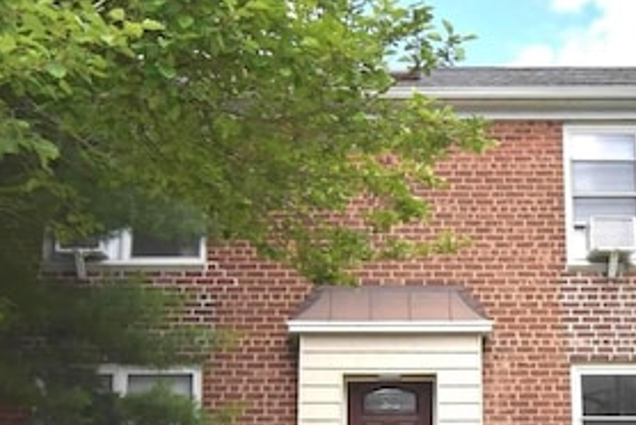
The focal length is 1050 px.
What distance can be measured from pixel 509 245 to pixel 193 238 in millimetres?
3582

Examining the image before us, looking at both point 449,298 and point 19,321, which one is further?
point 449,298

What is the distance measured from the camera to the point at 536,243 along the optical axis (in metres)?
11.7

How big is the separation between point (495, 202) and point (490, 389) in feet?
7.05

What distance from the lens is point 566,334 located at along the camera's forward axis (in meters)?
11.4

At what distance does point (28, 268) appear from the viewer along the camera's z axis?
9340 millimetres

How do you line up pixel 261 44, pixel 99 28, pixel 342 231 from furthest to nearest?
pixel 342 231, pixel 261 44, pixel 99 28

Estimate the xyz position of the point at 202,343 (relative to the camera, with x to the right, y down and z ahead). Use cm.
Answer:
(-117, 135, 1072)

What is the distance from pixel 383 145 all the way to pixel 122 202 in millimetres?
2933

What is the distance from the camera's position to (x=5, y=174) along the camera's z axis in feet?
28.6

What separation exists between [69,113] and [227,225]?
1717 mm

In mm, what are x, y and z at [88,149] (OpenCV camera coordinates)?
(-1524, -407, 7187)

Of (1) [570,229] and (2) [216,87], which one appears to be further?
(1) [570,229]

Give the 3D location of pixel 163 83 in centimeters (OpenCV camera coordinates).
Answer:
(-86, -72, 610)

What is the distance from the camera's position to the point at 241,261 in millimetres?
11880

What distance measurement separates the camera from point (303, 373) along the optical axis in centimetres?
1109

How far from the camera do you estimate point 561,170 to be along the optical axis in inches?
470

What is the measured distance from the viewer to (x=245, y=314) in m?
11.7

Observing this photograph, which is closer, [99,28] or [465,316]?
[99,28]

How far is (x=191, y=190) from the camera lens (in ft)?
23.9

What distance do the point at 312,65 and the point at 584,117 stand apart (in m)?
6.51

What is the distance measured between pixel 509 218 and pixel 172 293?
3864 millimetres

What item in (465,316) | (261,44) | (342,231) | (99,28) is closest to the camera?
(99,28)
